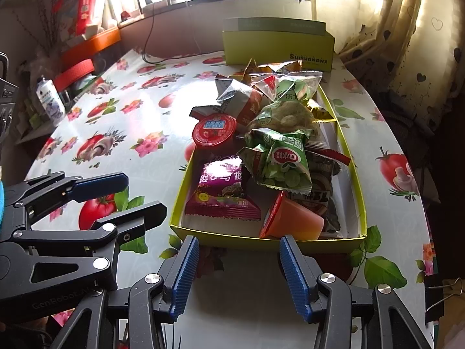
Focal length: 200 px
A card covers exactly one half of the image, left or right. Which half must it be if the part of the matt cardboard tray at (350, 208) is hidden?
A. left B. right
B

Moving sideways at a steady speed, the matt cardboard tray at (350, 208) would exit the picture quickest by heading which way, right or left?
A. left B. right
B

